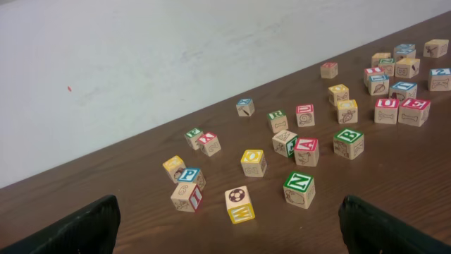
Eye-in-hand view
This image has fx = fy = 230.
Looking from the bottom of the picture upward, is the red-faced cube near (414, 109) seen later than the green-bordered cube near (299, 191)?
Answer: yes
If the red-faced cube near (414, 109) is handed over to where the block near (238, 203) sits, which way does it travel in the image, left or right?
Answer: left
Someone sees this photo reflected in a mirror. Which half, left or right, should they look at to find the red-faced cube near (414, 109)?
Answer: left
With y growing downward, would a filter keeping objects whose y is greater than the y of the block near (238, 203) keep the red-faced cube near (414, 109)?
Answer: no
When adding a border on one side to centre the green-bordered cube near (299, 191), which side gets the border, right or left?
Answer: right
